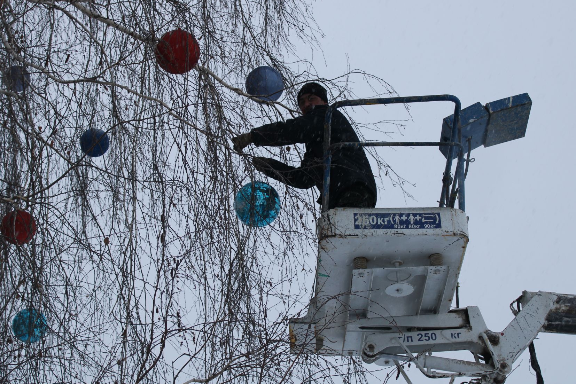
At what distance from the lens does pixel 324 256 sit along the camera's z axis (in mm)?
4444

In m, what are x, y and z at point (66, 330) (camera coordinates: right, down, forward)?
(-1.26, 0.79, 3.92)

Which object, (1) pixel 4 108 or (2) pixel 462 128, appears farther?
(2) pixel 462 128

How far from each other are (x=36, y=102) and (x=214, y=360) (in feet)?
6.13

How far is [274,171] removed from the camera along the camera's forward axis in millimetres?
4171

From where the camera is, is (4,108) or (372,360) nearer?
(4,108)

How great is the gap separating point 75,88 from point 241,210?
127 cm

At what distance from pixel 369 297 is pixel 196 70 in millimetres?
1848

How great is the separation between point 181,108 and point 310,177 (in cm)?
105

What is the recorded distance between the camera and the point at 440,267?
4.48 m

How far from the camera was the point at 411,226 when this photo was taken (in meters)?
4.35

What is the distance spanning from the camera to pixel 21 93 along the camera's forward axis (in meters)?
4.06

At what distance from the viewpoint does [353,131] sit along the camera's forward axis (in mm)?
4789

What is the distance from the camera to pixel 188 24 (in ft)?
13.5

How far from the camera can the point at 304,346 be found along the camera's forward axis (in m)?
3.82

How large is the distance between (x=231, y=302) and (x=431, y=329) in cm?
169

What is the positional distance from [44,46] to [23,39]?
6.9 inches

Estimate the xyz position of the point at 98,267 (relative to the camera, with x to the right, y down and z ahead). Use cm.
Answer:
(-111, 44, 406)

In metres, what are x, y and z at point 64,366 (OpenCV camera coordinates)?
(-1.24, 0.96, 3.83)

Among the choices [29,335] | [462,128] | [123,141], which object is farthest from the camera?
[462,128]

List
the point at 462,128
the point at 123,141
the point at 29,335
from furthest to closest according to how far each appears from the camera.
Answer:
1. the point at 462,128
2. the point at 123,141
3. the point at 29,335

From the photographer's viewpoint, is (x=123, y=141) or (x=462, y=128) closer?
(x=123, y=141)

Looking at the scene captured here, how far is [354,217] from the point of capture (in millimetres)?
4366
